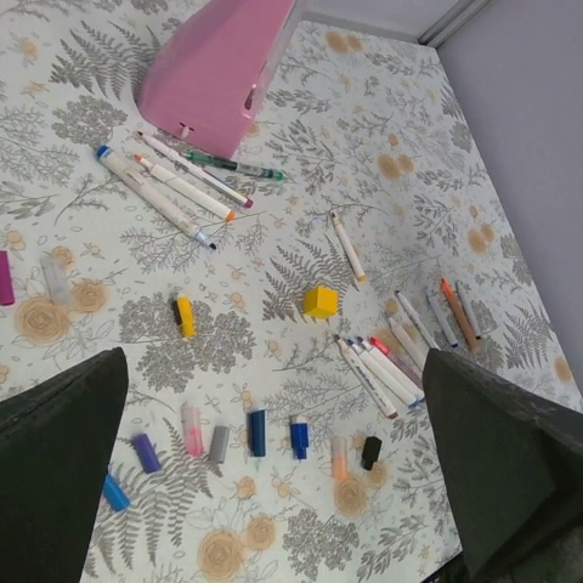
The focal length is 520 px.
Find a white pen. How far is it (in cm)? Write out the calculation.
Location: (112, 160)
Edge pixels: (98, 149), (214, 248)
Span in the image = √((214 − 98)² + (248 − 149)²) = 153 px
Physical span ≈ 13.8 cm
Distance = focal length × physical span ÷ span in the image = 520 × 13.8 ÷ 153 = 46.9 cm
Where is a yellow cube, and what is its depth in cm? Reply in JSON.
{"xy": [322, 296], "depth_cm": 54.4}
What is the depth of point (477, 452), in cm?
11.0
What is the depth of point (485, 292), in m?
0.749
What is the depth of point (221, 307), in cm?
50.3
